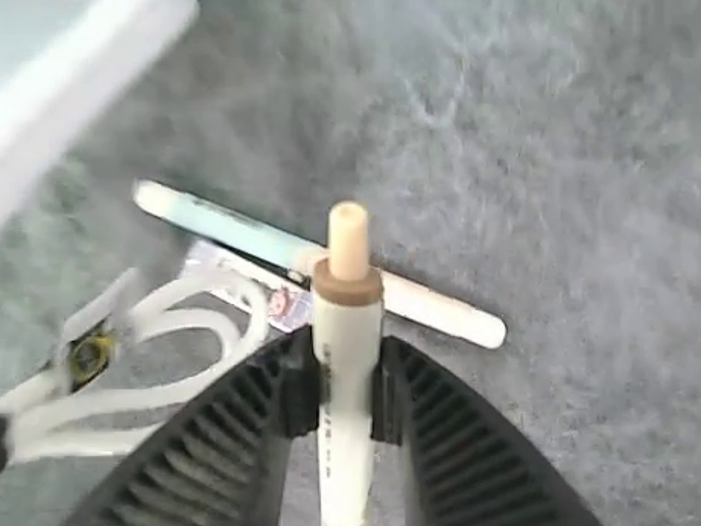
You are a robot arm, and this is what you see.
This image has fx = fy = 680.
The range from the camera to the cream pen located at (x=345, y=277) is five inches.
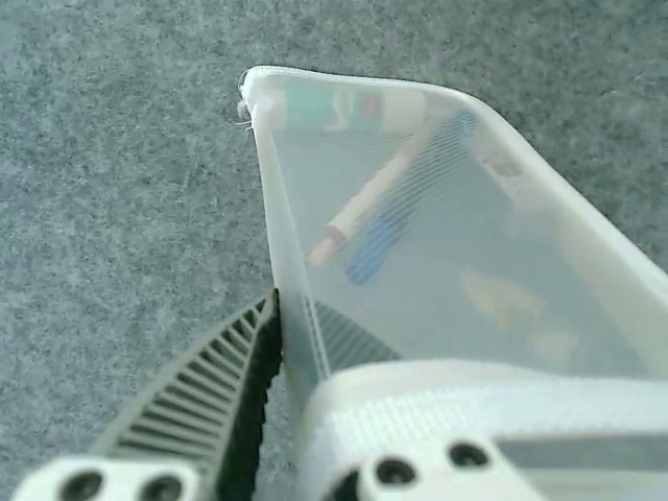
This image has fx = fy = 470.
The range from the camera to the spot at pixel (x=179, y=400) is four inches.
